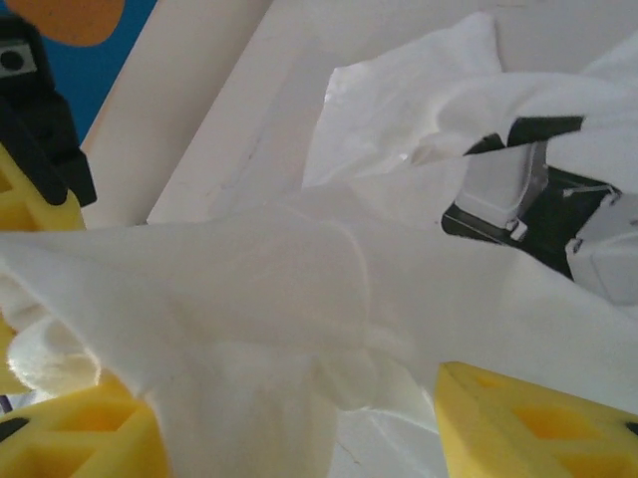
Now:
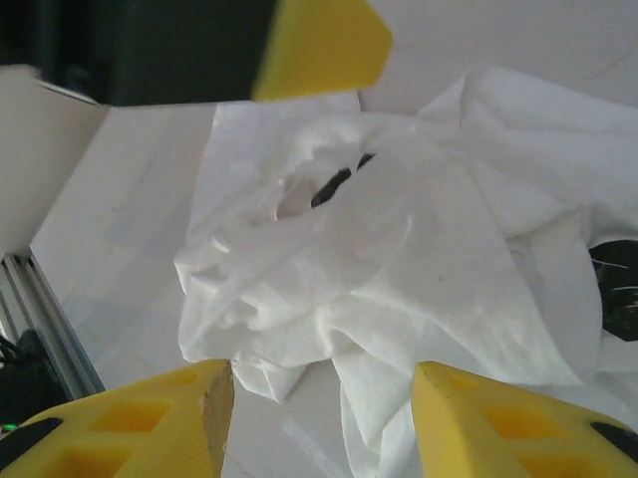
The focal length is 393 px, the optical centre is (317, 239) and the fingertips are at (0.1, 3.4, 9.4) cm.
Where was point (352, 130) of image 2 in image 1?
[492, 97]
